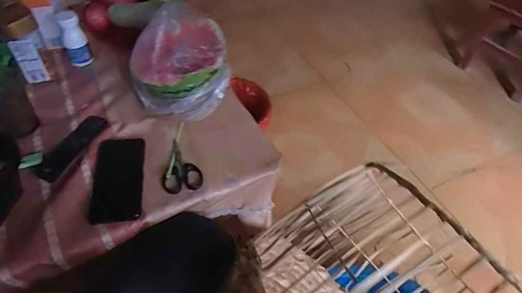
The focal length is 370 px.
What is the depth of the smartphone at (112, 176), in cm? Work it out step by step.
Edges: (118, 139), (113, 222)
Real size across the view ≈ 13.9 cm
Size in pixels = √((118 − 113)² + (222 − 139)²) = 83 px
Depth = focal length × real size / size in pixels = 370 × 13.9 / 83 = 62.0 cm
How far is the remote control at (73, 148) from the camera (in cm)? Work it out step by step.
Edges: (98, 116), (38, 178)
Real size across the view ≈ 15.1 cm
Size in pixels = √((98 − 38)² + (178 − 116)²) = 86 px
Depth = focal length × real size / size in pixels = 370 × 15.1 / 86 = 65.0 cm
